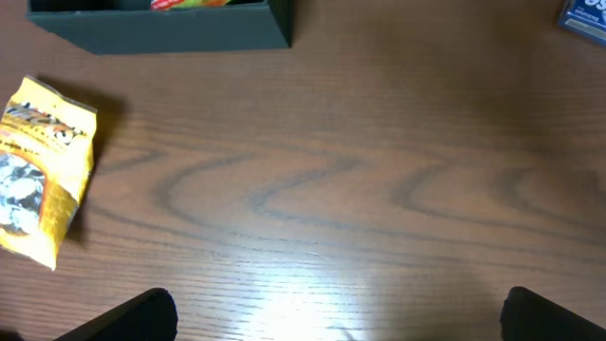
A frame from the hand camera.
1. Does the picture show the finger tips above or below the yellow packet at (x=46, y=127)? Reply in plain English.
In the picture, the finger tips are below the yellow packet at (x=46, y=127).
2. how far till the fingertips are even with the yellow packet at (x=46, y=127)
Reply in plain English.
Looking down the gripper's axis, the fingertips are behind the yellow packet at (x=46, y=127) by 23.2 cm.
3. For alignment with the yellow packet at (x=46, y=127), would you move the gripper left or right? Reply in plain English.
To line up with the yellow packet at (x=46, y=127), the gripper must shift left.
